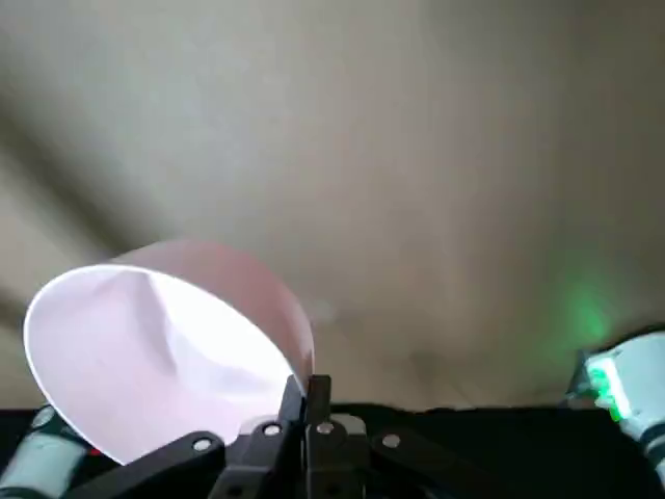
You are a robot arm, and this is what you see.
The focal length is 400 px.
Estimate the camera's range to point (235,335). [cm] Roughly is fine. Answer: Roughly 20 centimeters.
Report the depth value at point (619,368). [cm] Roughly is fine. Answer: Roughly 54 centimeters.
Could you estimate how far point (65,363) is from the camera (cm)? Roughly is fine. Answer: Roughly 17 centimeters.
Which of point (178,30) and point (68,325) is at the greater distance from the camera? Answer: Point (178,30).
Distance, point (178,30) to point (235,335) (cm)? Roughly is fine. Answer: Roughly 27 centimeters.
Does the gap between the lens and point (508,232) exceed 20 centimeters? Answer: Yes.
